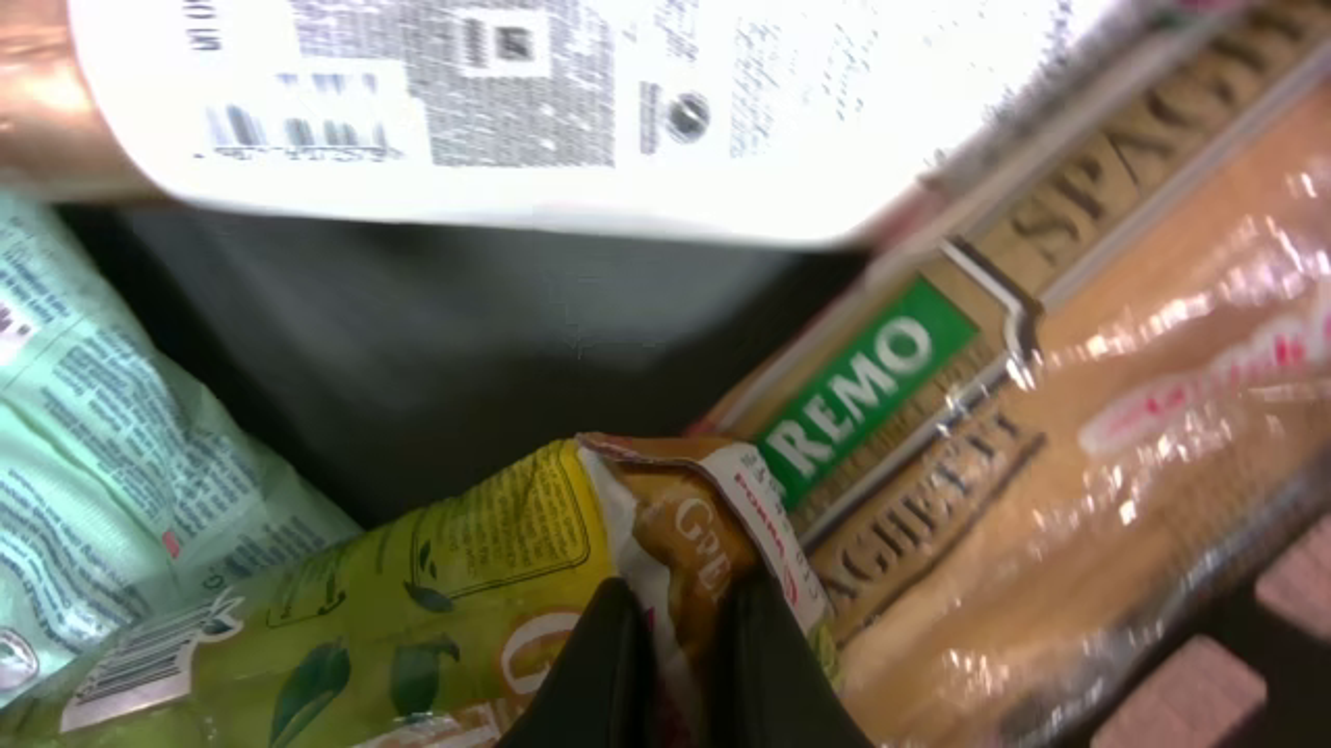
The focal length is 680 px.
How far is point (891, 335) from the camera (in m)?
0.104
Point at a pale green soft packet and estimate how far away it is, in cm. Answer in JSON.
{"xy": [154, 505], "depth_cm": 12.7}
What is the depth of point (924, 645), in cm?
10.4
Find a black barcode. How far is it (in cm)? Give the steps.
Pixel: (325, 117)
Edge pixels: (206, 111), (373, 111)
Span in the image = 373 - 206 = 167 px
Actual span ≈ 2.3 cm
Depth = focal length * actual span / span in the image = 680 * 2.3 / 167 = 9.4 cm
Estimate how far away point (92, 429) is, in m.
0.125
